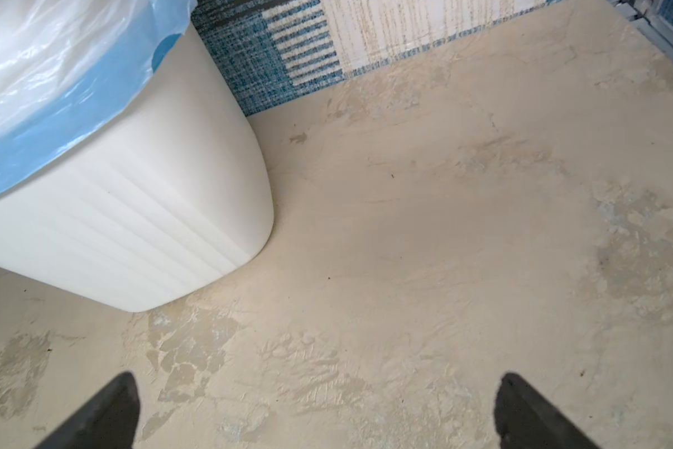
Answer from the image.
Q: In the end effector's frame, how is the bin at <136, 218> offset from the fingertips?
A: left by 0.127 metres / down by 0.051 metres / forward by 0.172 metres
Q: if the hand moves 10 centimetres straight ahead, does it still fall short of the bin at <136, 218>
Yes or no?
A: yes
